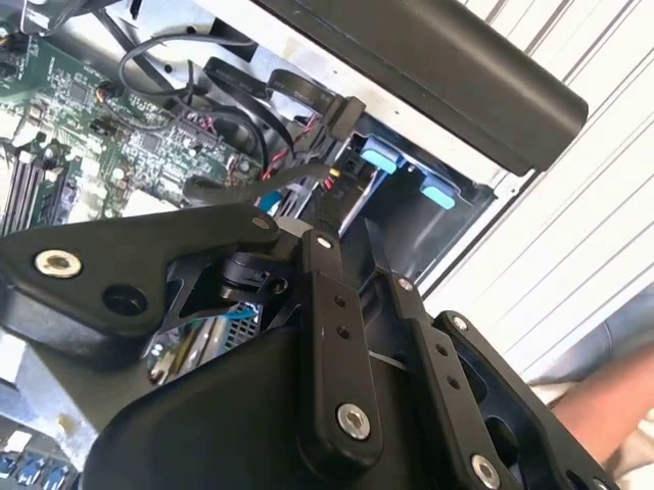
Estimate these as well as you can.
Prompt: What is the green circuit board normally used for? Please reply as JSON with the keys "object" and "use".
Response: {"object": "green circuit board", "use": "connecting a computer's electronic parts so they can work together"}

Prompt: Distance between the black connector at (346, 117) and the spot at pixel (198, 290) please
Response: Somewhere around 0.071m.

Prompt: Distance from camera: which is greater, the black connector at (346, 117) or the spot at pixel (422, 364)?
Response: The black connector at (346, 117) is farther.

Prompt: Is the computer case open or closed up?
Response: The computer case is open, with its insides showing.

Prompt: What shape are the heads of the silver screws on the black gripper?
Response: Round

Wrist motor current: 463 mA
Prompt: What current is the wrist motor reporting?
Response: The wrist motor is reporting a current of 463 mA.

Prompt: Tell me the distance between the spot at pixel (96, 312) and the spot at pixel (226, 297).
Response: The distance is about 0.042m.

